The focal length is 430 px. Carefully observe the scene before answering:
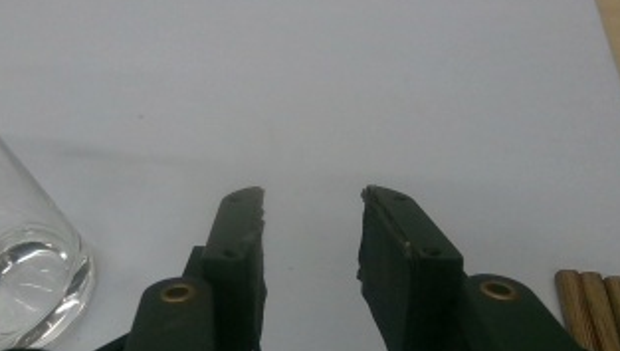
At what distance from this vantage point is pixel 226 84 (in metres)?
0.266

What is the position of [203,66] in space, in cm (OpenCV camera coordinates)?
(-7.1, -7.2, 28.1)

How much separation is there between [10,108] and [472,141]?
11.39 inches

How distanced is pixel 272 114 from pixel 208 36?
0.323 ft

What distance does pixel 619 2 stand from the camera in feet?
1.002

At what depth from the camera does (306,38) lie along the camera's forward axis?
0.287m

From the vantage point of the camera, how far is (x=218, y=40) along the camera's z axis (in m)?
0.298

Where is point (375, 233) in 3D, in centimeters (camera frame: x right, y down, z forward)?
(1.3, 1.2, 9.1)

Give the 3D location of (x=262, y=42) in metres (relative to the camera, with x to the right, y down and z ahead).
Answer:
(-0.032, -0.088, 0.289)

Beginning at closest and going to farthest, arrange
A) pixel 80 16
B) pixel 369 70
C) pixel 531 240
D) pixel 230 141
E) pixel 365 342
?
pixel 365 342 → pixel 531 240 → pixel 230 141 → pixel 369 70 → pixel 80 16

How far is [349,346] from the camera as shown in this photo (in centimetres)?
15.9

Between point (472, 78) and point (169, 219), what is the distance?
0.179 metres

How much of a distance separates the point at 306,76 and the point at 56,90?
17.2 centimetres

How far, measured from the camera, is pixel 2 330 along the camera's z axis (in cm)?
16.8

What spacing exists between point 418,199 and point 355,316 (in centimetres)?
6.3

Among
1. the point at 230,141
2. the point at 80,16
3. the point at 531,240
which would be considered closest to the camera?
the point at 531,240

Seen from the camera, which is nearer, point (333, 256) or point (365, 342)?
point (365, 342)

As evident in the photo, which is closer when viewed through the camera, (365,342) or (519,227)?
(365,342)

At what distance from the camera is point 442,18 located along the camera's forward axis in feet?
0.930

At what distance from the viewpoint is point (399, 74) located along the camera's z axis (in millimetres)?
254

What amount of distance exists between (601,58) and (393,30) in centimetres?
11.4

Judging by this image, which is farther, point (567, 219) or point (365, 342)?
point (567, 219)

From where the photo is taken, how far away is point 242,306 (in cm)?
7.5
